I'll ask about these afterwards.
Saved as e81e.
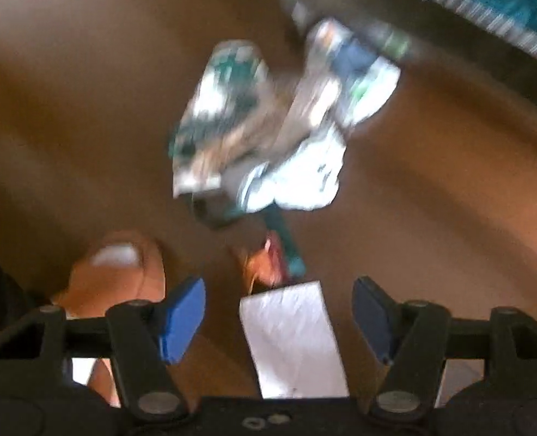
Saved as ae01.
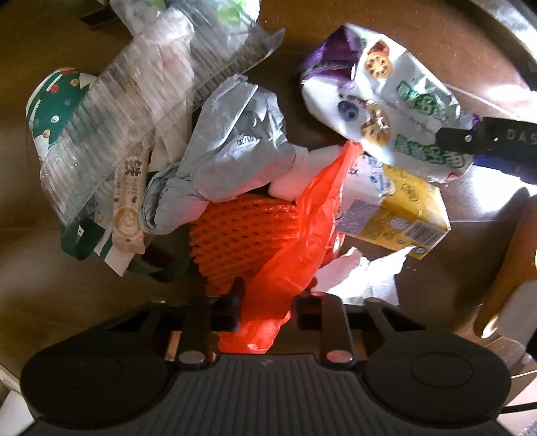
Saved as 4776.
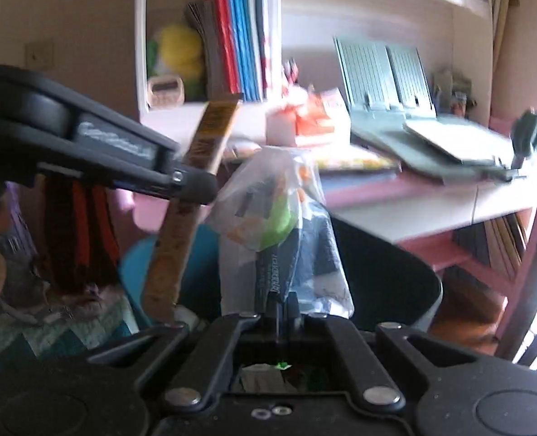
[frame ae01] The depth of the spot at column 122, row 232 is 18 cm.
